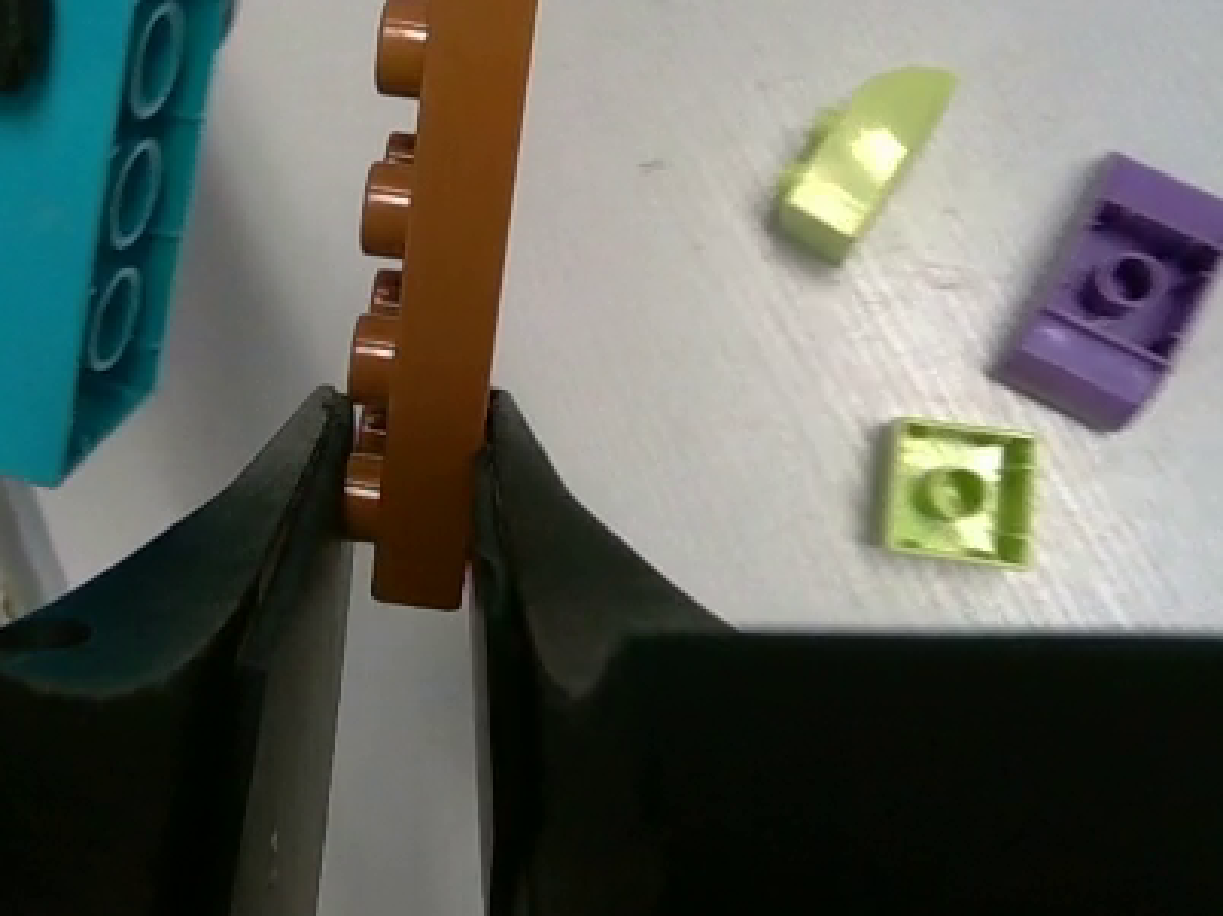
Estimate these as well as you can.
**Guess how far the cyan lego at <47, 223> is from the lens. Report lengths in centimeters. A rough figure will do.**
12 centimetres

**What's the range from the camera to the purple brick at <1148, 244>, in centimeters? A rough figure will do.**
28 centimetres

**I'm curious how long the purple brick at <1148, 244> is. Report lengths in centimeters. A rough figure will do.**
6 centimetres

